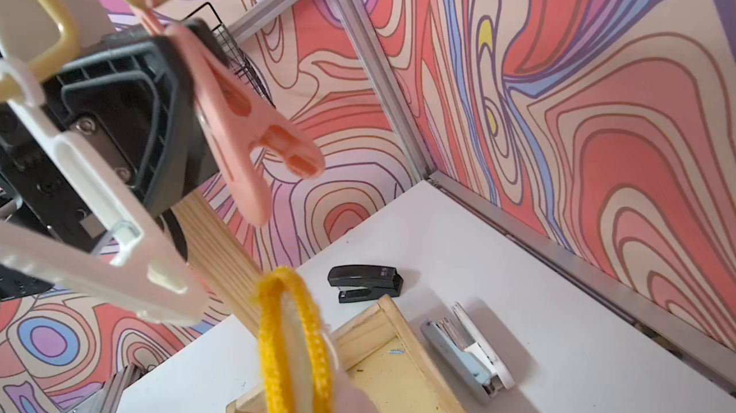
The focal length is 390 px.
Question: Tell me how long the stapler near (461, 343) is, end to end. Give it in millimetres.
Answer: 89

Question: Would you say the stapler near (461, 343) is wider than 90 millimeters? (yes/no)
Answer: no

